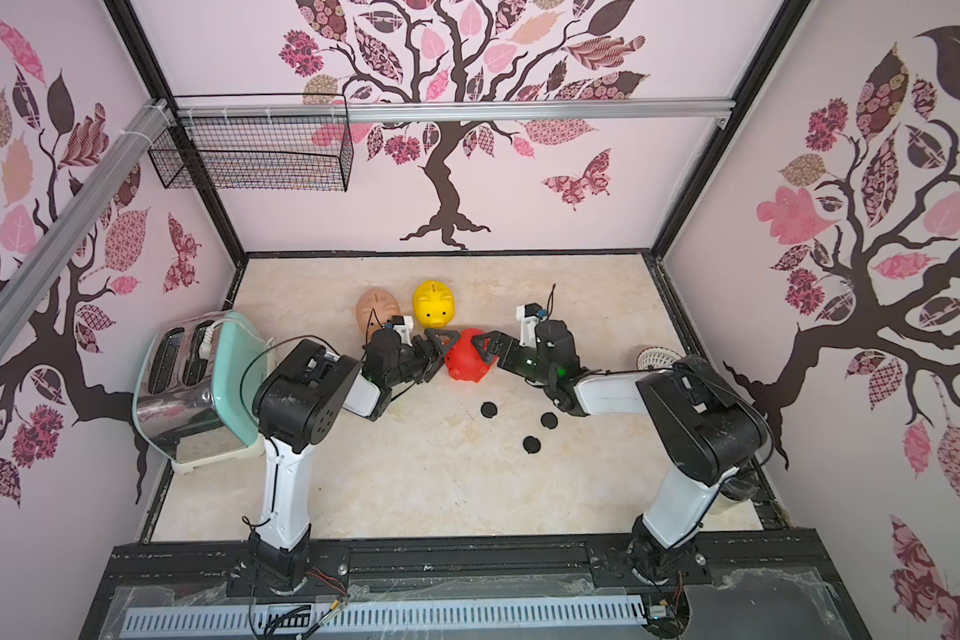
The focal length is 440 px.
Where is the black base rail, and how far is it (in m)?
(552, 567), 0.764 m
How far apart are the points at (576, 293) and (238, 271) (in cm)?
93.4
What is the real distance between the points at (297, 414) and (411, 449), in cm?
40.5
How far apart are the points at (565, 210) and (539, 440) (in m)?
0.620
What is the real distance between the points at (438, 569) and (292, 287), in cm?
74.6
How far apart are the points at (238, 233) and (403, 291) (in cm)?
48.0
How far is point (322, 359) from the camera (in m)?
0.636
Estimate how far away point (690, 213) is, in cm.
114.0
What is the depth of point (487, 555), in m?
0.775
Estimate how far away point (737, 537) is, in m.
0.790
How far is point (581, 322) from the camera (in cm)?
109.8
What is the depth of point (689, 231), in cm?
116.6
